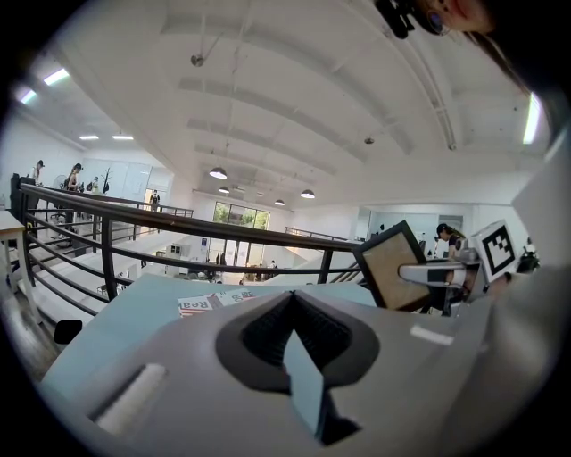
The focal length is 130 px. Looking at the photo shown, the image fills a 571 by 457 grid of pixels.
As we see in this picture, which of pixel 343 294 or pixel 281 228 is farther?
pixel 281 228

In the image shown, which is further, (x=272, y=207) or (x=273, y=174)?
(x=272, y=207)

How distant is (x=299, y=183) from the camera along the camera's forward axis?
5735 millimetres

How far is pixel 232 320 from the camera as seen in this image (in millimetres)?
58

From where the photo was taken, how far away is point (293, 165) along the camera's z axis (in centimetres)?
465.2

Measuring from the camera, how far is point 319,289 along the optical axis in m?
0.68

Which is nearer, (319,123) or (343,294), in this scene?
(343,294)

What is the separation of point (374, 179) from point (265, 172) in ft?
13.12

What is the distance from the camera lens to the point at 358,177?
406.1 centimetres

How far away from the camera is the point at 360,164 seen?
3920 millimetres

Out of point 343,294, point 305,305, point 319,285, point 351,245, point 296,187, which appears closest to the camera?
point 305,305

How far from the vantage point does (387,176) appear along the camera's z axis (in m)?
3.25

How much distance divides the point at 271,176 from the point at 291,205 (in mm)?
1742

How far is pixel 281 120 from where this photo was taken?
2838 millimetres

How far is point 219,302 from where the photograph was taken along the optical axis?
36.1 centimetres

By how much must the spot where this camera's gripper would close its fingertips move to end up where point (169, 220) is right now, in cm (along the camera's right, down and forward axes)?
(-55.6, -8.2, 39.5)

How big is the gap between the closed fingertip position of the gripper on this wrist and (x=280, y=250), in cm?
611.6

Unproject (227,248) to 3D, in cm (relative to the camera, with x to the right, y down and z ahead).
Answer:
(-294.0, 109.4, 619.5)

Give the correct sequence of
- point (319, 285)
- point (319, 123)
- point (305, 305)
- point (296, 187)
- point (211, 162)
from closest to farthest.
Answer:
1. point (305, 305)
2. point (319, 285)
3. point (319, 123)
4. point (211, 162)
5. point (296, 187)

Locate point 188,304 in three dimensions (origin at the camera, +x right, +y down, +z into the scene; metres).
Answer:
(-0.283, 0.224, 0.298)

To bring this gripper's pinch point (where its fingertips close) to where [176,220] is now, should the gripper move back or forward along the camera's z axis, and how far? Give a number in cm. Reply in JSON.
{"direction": "forward", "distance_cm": 41.0}

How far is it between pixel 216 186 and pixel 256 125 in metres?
3.47

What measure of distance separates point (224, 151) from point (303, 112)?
294.9 cm

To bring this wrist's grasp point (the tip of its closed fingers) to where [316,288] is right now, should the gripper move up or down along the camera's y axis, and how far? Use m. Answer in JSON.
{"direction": "down", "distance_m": 0.286}

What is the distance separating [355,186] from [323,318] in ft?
15.87

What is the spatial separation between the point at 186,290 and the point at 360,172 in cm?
497.4

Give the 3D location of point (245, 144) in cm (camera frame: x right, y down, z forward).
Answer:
(-133.1, -258.9, 374.0)
